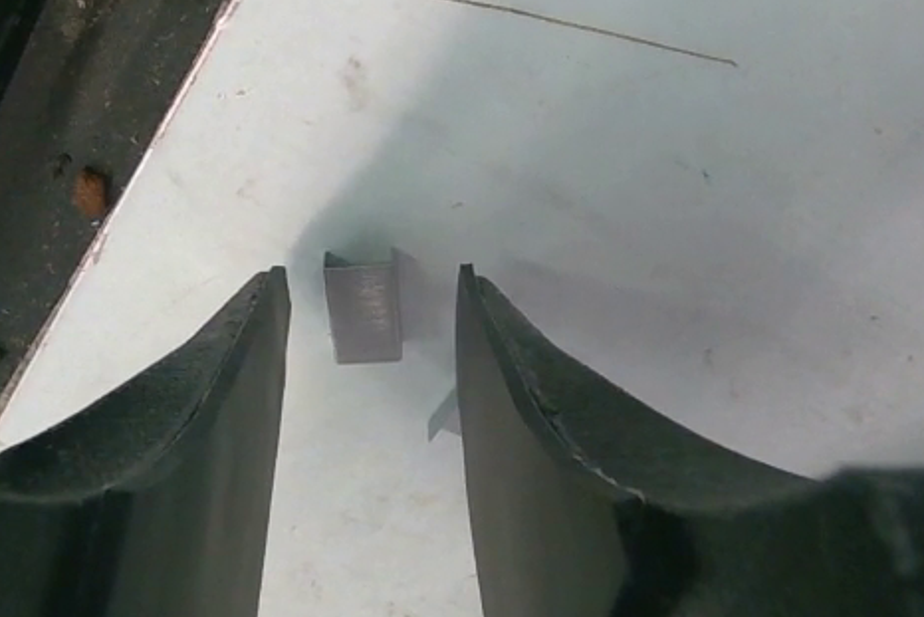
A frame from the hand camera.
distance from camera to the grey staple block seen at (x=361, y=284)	16 centimeters.
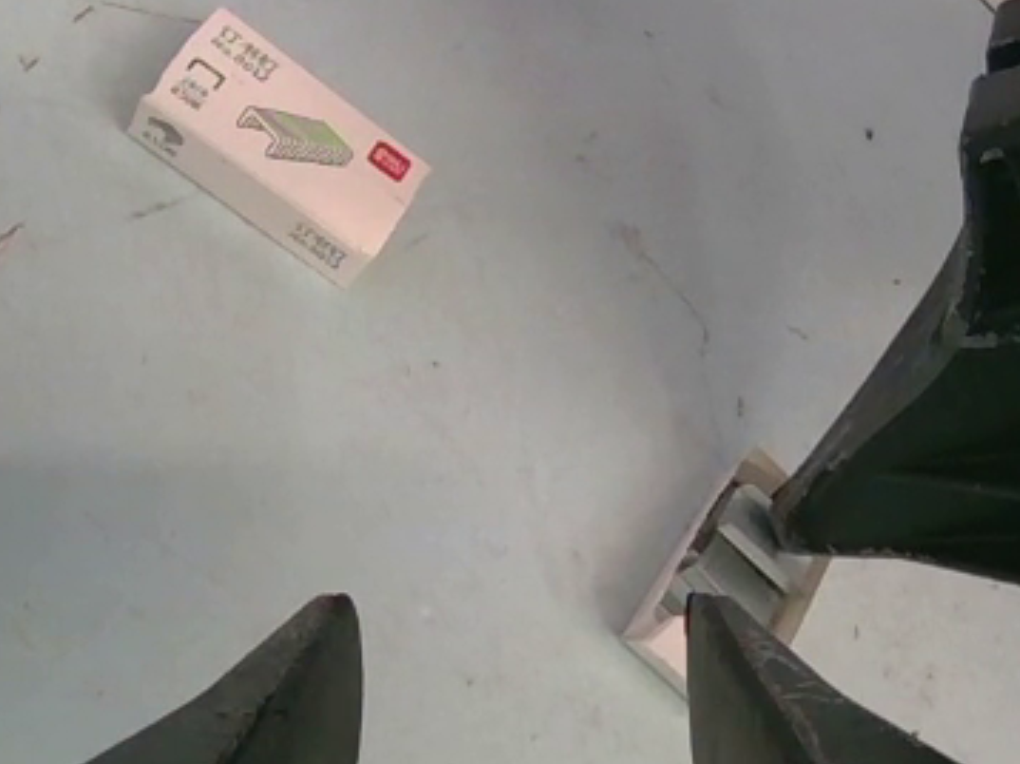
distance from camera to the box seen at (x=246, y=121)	24 centimeters.
